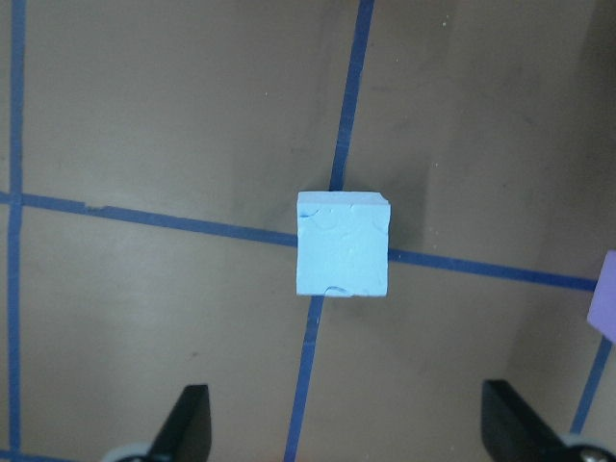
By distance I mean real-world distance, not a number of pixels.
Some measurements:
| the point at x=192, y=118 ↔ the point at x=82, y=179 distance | 9.9 cm |
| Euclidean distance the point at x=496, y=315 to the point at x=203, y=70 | 29.2 cm |
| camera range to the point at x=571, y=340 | 36.1 cm |
